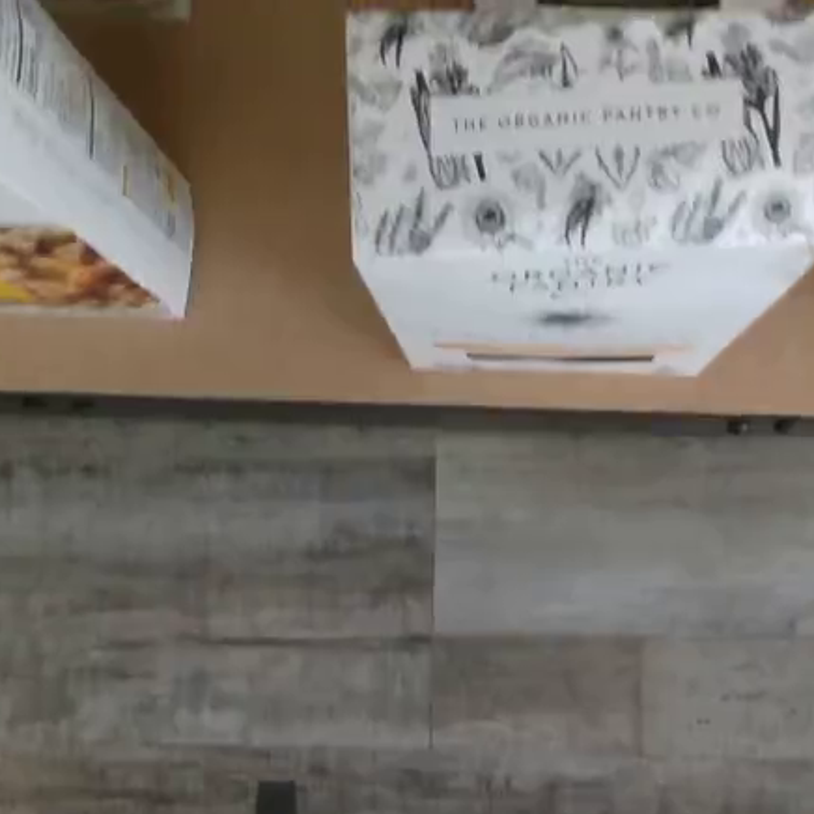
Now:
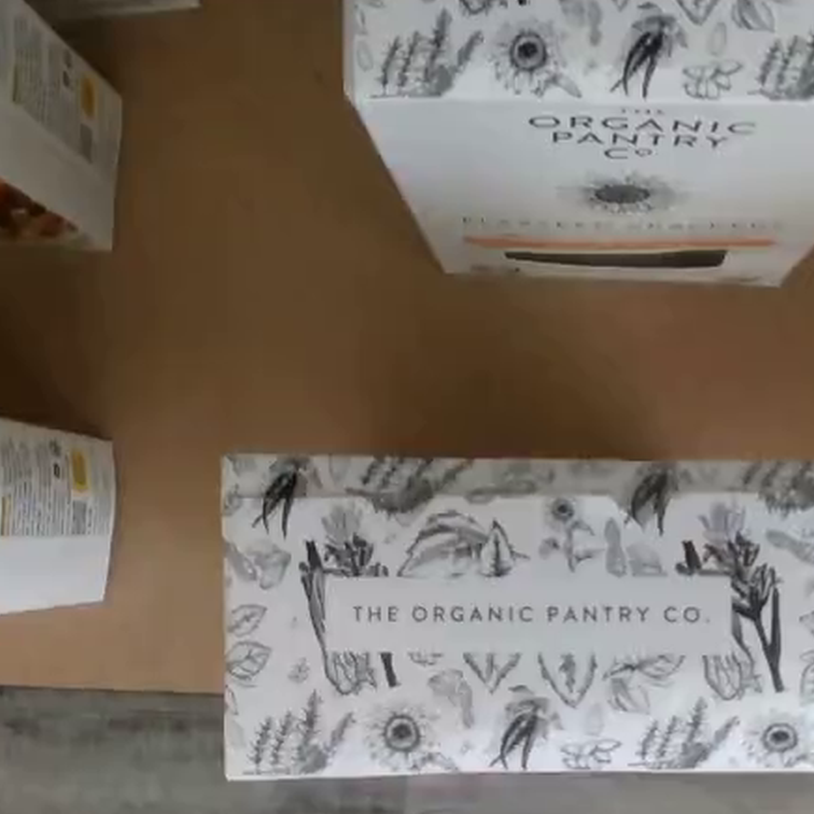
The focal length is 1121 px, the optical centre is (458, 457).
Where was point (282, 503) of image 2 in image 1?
[395, 43]
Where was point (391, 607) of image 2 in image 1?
[481, 117]
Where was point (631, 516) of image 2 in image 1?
[668, 36]
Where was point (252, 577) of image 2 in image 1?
[373, 101]
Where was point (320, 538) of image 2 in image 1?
[426, 67]
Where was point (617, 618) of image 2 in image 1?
[656, 116]
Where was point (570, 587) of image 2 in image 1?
[620, 93]
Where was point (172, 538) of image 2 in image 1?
[242, 266]
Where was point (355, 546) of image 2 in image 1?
[454, 71]
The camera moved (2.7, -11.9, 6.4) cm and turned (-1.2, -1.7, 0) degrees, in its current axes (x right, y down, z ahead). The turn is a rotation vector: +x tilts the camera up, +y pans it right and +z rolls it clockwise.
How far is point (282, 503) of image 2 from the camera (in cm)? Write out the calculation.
In image 1: (395, 43)
Lens distortion: small
Without the rotation = (395, 43) rotated by (1.2, 1.7, 0) degrees = (428, 17)
Shift in y = 17 - 503 = -486 px
Pixels from centre = 17 - 457 = -440 px
Depth = (focal length * move down - pixels from centre * move ahead) / shift = (1121 * (-11.9) - (-440) * 6.4) / (-486) = (-13339.9 - (-2816)) / (-486) = -10523.9 / (-486) = 21.7 cm
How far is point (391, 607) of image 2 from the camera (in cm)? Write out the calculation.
In image 1: (481, 117)
Lens distortion: small
Without the rotation = (481, 117) rotated by (1.2, 1.7, 0) degrees = (515, 91)
Shift in y = 91 - 607 = -516 px
Pixels from centre = 91 - 457 = -366 px
Depth = (focal length * move down - pixels from centre * move ahead) / shift = (1121 * (-11.9) - (-366) * 6.4) / (-516) = (-13339.9 - (-2342.4)) / (-516) = -10997.5 / (-516) = 21.3 cm
